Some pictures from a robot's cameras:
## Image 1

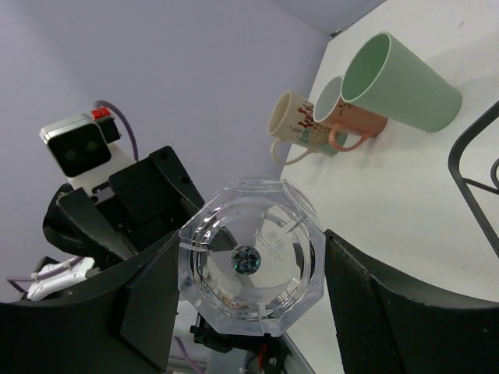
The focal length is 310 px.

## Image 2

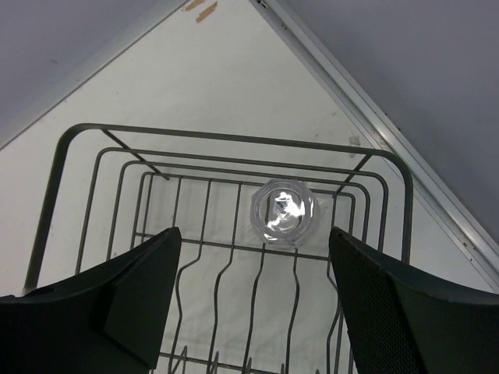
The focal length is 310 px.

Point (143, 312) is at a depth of 102 mm.
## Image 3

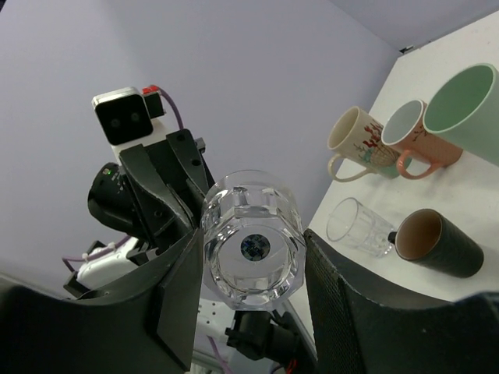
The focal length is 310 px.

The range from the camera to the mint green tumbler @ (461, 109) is 378 mm.
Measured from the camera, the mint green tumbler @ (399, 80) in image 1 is 334 mm away.
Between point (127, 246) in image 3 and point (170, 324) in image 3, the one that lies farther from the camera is point (127, 246) in image 3.
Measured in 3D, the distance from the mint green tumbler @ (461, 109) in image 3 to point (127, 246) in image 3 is 487 mm.
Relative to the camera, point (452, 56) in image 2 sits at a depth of 228 mm.
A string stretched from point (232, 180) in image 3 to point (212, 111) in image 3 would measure 680 mm.
